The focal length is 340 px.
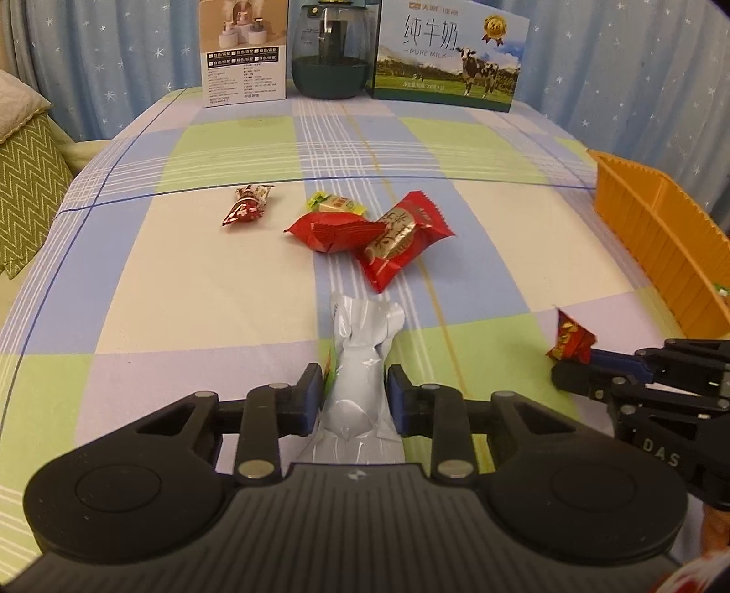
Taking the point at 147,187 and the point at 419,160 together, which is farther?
the point at 419,160

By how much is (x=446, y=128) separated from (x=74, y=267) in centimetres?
47.3

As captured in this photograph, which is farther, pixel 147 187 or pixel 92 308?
pixel 147 187

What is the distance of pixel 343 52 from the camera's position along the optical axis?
440mm

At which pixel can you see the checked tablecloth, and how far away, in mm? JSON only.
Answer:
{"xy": [183, 283], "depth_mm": 213}

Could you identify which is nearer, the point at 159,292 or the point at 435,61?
the point at 159,292

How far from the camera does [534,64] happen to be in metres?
0.614

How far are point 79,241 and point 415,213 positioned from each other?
29.1 cm

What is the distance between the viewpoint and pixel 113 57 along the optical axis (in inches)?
26.39

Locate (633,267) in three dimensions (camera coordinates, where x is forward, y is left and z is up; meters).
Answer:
(0.272, -0.293, 0.022)

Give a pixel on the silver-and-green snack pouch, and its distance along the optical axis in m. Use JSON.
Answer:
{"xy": [363, 365], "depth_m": 0.146}

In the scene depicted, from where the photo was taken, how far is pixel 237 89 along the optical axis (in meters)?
0.443

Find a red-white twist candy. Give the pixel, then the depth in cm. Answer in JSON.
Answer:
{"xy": [247, 208], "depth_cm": 25.0}

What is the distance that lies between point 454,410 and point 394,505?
0.132 ft

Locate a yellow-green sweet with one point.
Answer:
(336, 203)

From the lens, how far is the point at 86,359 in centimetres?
16.4

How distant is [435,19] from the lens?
0.408 meters

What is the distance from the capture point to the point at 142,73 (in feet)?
2.417

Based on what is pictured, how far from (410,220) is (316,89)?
0.384 meters

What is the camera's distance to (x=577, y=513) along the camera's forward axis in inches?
1.59

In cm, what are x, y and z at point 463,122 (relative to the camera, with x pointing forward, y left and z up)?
(46.2, -16.5, 25.6)
